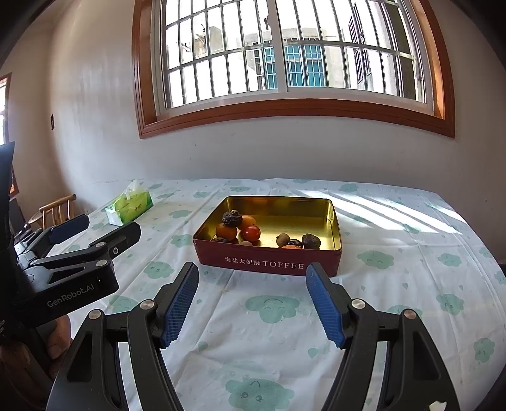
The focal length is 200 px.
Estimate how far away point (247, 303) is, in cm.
24.6
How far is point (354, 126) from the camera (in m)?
0.588
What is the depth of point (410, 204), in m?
0.423
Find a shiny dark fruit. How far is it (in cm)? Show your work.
Pixel: (232, 218)
Endpoints: (222, 218), (242, 218)
Apparent span = 242 - 222 = 20 px
Real span: about 3.7 cm
Distance = focal length * real span / apparent span = 200 * 3.7 / 20 = 37.0 cm
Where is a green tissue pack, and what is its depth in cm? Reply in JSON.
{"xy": [134, 201], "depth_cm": 49.9}
